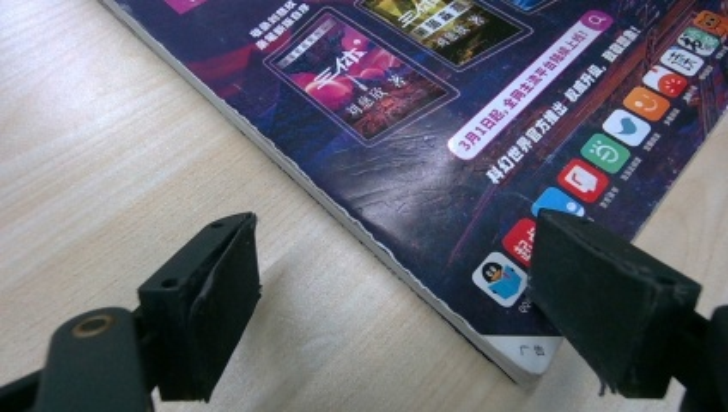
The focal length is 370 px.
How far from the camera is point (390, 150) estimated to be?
0.402 feet

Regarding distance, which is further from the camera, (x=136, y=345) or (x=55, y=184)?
(x=55, y=184)

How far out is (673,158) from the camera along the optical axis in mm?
119

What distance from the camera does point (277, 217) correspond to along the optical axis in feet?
0.39

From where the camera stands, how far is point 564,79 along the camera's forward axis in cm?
13.6

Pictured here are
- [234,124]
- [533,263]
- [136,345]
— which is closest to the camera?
[136,345]

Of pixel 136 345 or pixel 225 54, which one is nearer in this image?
pixel 136 345

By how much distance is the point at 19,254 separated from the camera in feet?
0.38

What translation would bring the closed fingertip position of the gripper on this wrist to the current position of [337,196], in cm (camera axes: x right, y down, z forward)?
(-1.8, -1.0, 0.0)

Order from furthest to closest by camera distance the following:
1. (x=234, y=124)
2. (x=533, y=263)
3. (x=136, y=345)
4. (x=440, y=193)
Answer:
(x=234, y=124) > (x=440, y=193) > (x=533, y=263) > (x=136, y=345)

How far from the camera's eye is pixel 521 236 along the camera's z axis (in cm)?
10.8

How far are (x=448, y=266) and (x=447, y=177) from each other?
1.17 inches

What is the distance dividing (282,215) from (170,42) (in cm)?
8.7

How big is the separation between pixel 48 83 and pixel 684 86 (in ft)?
0.80

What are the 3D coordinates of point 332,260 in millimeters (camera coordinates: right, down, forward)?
(-10, 16, 114)

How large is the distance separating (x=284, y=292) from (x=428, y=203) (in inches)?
1.98

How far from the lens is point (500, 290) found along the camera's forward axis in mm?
100

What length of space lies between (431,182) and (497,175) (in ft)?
0.07

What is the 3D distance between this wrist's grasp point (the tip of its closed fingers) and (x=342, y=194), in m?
0.02

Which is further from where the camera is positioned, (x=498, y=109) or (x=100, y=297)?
(x=498, y=109)

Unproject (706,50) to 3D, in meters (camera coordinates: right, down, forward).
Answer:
(0.131, -0.060, 0.142)

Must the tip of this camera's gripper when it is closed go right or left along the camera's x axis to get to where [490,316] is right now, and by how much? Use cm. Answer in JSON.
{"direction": "right", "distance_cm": 2.3}

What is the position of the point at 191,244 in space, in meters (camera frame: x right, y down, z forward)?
(-0.035, 0.008, 0.076)

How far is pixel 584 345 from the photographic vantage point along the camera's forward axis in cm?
7.1

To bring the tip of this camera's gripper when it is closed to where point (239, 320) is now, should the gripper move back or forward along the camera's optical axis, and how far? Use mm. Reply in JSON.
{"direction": "back", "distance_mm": 32}

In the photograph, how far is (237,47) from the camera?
0.475 ft

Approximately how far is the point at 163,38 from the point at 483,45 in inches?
4.95
